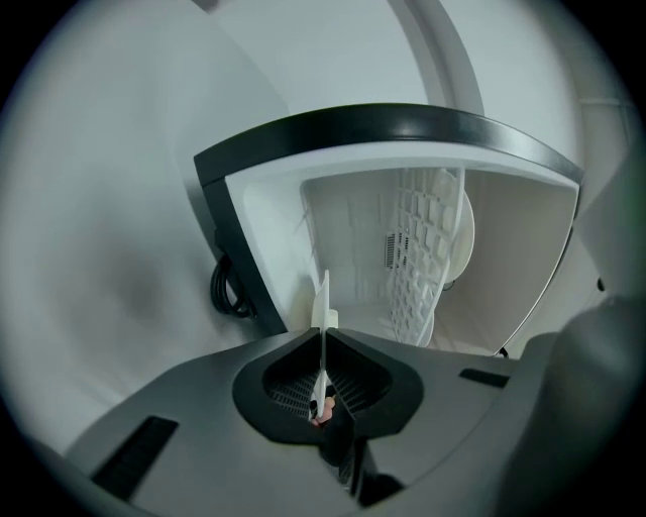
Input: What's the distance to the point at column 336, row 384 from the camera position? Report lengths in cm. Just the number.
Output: 9.0
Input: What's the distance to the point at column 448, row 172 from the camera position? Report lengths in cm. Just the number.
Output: 11.0
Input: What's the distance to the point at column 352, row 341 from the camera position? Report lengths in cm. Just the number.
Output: 8.1
